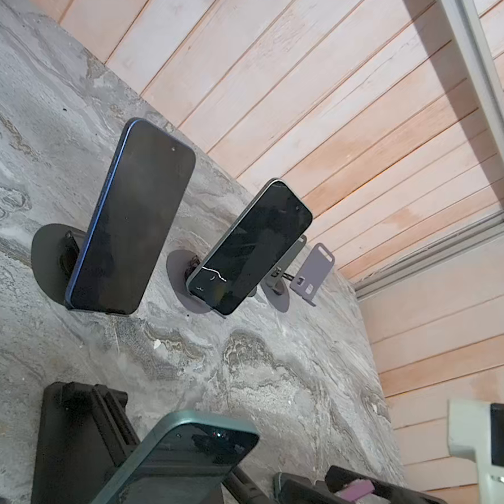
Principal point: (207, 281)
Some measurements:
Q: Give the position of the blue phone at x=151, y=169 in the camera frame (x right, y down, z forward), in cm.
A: (-3.7, -8.8, 28.7)
